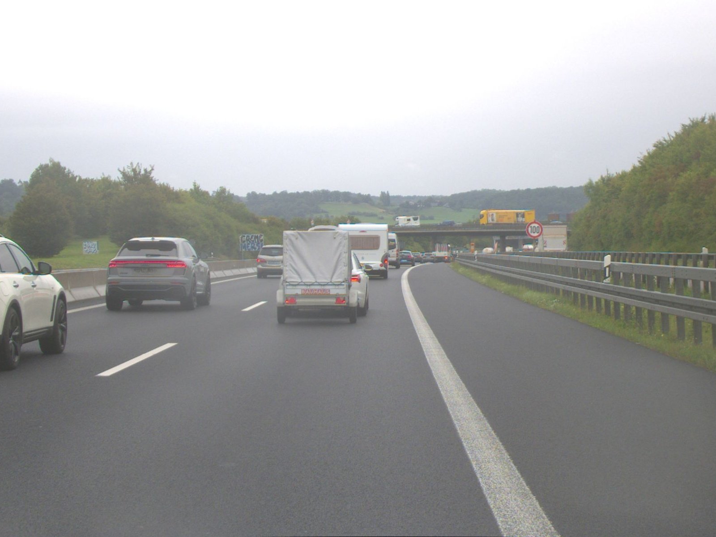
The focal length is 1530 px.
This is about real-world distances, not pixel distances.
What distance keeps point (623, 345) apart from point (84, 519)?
15.7 m

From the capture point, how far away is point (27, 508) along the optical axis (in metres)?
8.90

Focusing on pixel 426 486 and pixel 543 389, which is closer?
pixel 426 486

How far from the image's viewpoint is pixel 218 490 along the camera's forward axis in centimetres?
940

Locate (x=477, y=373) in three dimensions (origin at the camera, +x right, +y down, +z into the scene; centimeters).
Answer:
(140, 123, 1803)

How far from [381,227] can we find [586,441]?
5773 cm

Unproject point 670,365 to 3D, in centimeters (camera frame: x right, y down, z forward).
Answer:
(395, 122, 1934)

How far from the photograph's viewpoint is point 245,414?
13.8 metres

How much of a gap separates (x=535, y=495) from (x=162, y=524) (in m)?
2.36

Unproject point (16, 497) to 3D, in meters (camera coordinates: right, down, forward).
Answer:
(-2.04, 1.36, 9.20)

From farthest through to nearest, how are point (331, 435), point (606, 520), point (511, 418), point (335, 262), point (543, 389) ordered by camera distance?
1. point (335, 262)
2. point (543, 389)
3. point (511, 418)
4. point (331, 435)
5. point (606, 520)

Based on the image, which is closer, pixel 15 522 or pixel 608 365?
pixel 15 522

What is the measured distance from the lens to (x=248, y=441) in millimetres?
11839

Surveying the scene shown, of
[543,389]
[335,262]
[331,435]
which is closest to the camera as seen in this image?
[331,435]

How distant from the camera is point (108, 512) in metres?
8.73

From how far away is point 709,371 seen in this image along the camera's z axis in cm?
1797

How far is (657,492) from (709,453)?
1.86 m

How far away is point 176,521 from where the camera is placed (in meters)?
8.45

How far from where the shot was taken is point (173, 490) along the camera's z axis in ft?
30.7

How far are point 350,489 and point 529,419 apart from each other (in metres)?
4.15

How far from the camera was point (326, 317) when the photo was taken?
2866 cm

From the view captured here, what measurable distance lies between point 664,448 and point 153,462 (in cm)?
376

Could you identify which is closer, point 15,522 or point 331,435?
point 15,522
